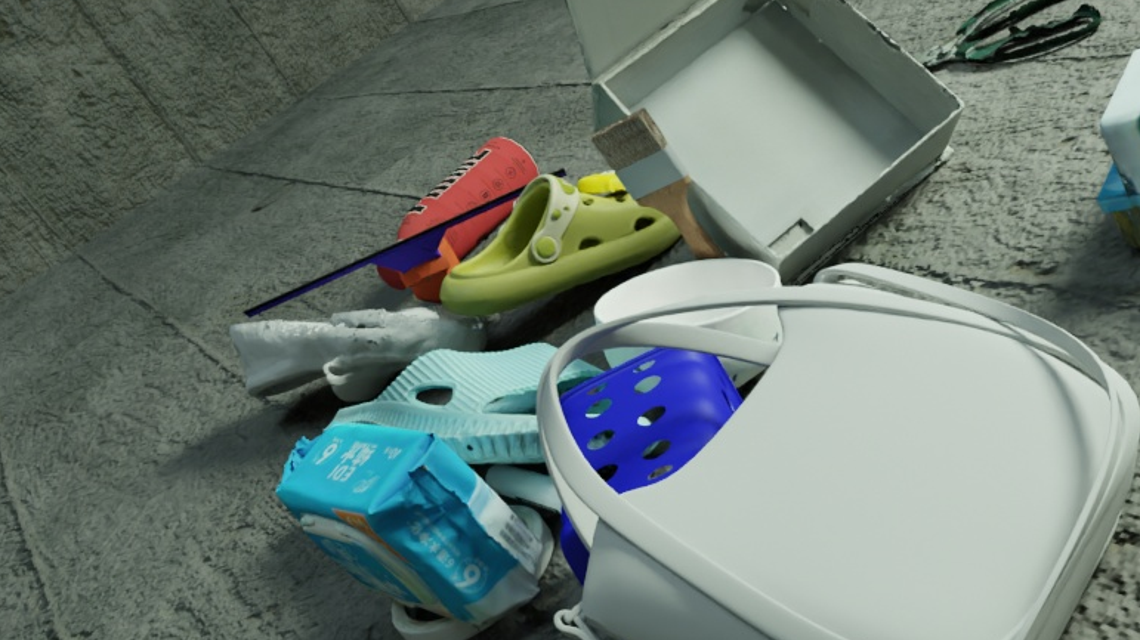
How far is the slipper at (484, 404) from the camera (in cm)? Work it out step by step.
Edges: (333, 423), (601, 371)
Physical size across the view ≈ 15.7 cm
Size in pixels = √((601 − 333)² + (423 − 371)²) = 273 px
Focal length ≈ 1360 px
Depth = focal length × physical size ÷ size in pixels = 1360 × 15.7 ÷ 273 = 78.2 cm
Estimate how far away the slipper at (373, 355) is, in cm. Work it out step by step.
Edges: (241, 366), (486, 342)
Physical size across the view ≈ 18.4 cm
Size in pixels = √((486 − 241)² + (366 − 342)²) = 246 px
Depth = focal length × physical size ÷ size in pixels = 1360 × 18.4 ÷ 246 = 101.7 cm
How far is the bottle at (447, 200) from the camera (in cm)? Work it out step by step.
Edges: (515, 141), (395, 289)
Physical size across the view ≈ 17.1 cm
Size in pixels = √((515 − 395)² + (289 − 141)²) = 191 px
Depth = focal length × physical size ÷ size in pixels = 1360 × 17.1 ÷ 191 = 121.8 cm
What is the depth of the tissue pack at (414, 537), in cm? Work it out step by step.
Edges: (306, 437), (523, 604)
Physical size across the view ≈ 13.6 cm
Size in pixels = √((523 − 306)² + (604 − 437)²) = 274 px
Depth = focal length × physical size ÷ size in pixels = 1360 × 13.6 ÷ 274 = 67.5 cm
